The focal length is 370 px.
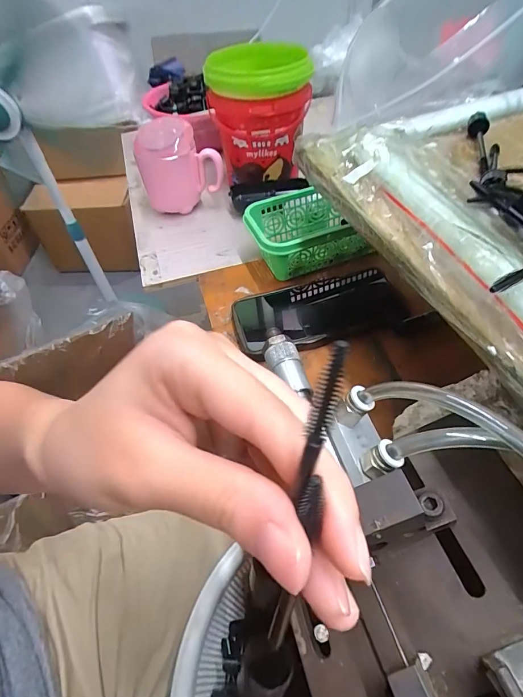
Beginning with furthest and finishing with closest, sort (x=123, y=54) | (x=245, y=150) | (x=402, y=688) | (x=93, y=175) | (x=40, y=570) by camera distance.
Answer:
(x=93, y=175) → (x=123, y=54) → (x=245, y=150) → (x=40, y=570) → (x=402, y=688)

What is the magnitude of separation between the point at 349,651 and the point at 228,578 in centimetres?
23.9

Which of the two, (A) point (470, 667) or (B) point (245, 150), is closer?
(A) point (470, 667)

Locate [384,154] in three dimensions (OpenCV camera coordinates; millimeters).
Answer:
(90, -143, 274)

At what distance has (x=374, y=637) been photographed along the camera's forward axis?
19.1cm

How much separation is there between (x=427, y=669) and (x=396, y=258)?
0.216 meters

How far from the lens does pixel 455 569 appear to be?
0.194m

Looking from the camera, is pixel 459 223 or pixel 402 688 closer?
pixel 402 688

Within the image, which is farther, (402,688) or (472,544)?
(472,544)

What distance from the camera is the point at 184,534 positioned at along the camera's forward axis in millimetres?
408

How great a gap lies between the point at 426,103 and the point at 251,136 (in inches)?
7.85

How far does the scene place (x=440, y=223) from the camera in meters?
0.217

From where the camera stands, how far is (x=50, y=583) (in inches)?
13.56

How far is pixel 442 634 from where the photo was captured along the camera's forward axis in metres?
0.182

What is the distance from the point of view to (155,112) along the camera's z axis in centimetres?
57.8

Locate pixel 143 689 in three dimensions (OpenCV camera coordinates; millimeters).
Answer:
(-105, 304, 331)

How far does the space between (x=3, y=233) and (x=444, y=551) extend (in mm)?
1883

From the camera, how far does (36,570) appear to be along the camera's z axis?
35.4 centimetres

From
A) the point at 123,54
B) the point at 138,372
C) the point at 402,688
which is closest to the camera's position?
the point at 138,372

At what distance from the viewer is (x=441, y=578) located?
19.4 cm

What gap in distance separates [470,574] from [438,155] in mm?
277

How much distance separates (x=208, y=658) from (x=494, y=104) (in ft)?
1.942

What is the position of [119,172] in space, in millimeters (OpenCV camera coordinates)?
(-508, -628, 1326)
